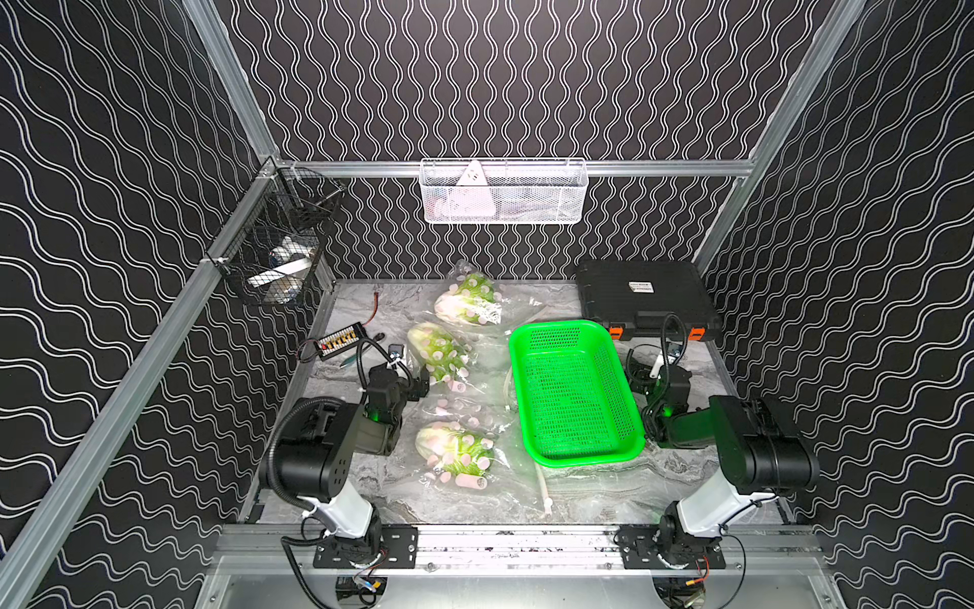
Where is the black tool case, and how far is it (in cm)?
(635, 299), 110.1 cm
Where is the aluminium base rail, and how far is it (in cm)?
(588, 545), 76.8 cm
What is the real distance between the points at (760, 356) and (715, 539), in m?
0.494
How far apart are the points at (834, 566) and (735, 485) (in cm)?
49.2
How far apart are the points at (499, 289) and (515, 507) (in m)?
0.573
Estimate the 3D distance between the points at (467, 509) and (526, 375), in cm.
36.0
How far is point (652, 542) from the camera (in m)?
0.756
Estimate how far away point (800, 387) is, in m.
0.807
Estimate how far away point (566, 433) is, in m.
0.909
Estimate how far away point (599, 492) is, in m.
0.828
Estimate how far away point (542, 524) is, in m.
0.791
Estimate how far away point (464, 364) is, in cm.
94.2
